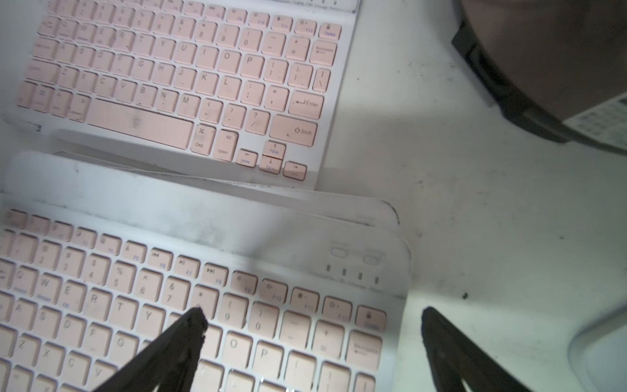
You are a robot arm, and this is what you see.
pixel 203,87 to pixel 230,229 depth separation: 1.0 inches
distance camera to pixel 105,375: 5.2 inches
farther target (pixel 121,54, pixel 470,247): pixel 121,54
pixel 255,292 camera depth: 4.9 inches
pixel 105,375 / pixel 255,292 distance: 4.2 inches
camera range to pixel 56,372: 5.5 inches
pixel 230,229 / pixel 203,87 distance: 3.8 inches
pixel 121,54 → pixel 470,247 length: 10.5 inches
